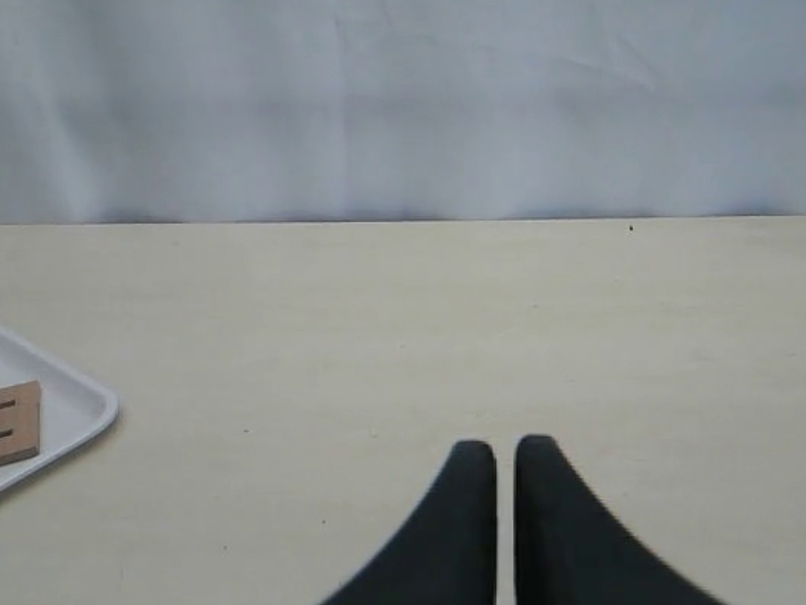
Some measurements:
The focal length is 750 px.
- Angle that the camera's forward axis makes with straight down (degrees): 61
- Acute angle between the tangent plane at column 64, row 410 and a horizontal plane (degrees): 1
